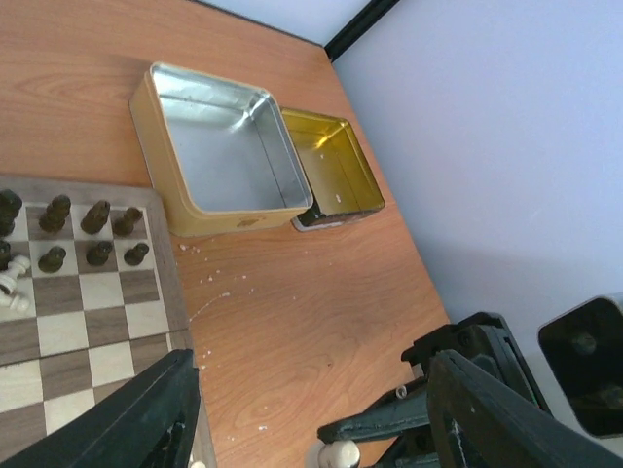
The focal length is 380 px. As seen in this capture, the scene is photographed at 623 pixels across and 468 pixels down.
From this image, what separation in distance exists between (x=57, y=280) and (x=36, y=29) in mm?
275

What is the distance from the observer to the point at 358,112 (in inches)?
34.52

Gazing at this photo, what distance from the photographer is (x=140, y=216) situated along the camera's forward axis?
32.4 cm

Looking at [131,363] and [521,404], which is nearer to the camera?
[521,404]

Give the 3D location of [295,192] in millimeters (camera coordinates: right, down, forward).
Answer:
(-18, -58, 518)

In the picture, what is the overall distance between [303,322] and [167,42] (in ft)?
1.351

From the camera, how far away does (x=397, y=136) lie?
2.696ft

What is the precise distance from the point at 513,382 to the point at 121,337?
0.911 ft

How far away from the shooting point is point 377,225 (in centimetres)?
69.0

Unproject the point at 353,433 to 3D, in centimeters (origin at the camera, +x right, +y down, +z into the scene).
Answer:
(1.7, 7.2, 13.8)

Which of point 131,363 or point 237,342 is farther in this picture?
point 237,342

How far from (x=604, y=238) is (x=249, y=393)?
1.995 ft

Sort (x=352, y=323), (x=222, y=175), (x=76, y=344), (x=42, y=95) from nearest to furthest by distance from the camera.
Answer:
1. (x=76, y=344)
2. (x=42, y=95)
3. (x=222, y=175)
4. (x=352, y=323)

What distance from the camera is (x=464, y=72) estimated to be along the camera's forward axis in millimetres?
720

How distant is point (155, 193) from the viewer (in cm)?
37.8

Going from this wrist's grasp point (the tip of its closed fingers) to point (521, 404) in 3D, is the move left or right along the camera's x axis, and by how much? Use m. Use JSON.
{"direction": "right", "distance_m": 0.035}

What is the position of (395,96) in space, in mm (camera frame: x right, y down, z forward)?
(187, -298, 813)

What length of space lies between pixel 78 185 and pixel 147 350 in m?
0.155

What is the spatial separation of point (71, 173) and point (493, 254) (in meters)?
0.692

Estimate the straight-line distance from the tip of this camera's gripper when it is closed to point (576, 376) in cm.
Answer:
11.8

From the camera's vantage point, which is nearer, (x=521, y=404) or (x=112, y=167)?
(x=521, y=404)

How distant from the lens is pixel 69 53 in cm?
40.0

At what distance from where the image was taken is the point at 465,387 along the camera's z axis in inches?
3.02

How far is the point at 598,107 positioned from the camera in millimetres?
599

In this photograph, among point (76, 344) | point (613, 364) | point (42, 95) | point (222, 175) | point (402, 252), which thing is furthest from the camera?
point (402, 252)

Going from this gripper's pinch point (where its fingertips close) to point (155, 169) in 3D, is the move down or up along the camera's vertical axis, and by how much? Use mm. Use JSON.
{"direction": "up", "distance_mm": 104}

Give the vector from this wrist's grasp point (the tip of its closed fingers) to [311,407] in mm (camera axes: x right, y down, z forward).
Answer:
(2, 162, 341)
